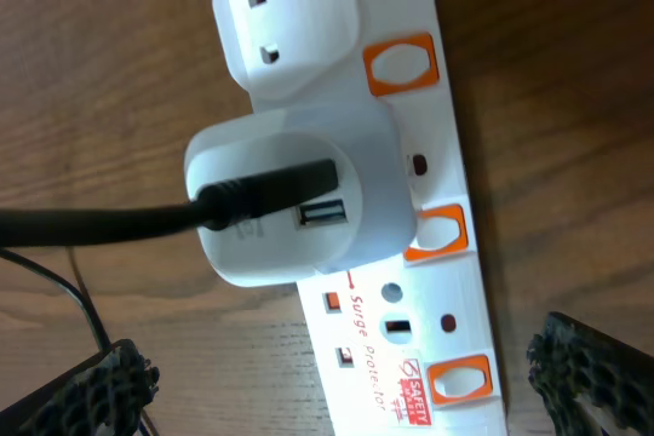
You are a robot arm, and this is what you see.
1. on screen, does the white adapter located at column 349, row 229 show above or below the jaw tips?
above
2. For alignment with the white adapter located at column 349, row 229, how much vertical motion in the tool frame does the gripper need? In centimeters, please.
up 2.5
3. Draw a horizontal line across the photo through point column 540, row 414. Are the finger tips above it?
yes
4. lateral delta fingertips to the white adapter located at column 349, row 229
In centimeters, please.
right 0.6
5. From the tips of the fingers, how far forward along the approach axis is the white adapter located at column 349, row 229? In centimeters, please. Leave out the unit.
2.0
